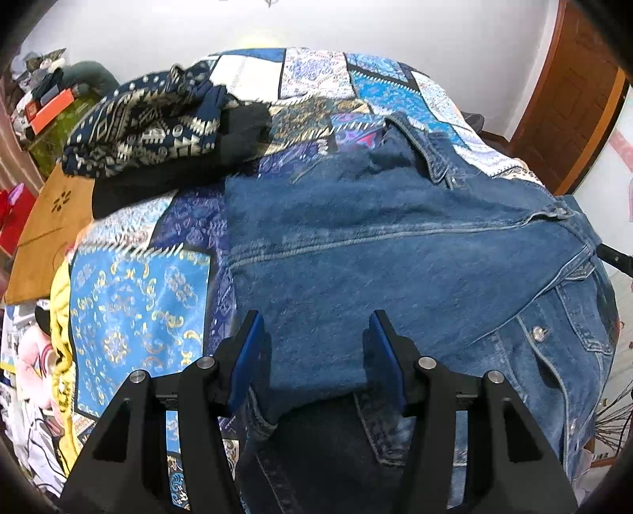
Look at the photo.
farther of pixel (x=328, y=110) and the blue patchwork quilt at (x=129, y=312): Pixel (x=328, y=110)
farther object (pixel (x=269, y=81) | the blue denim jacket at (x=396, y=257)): Pixel (x=269, y=81)
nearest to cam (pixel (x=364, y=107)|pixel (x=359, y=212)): Pixel (x=359, y=212)
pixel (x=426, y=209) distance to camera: 0.21 m
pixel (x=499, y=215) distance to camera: 0.23 m
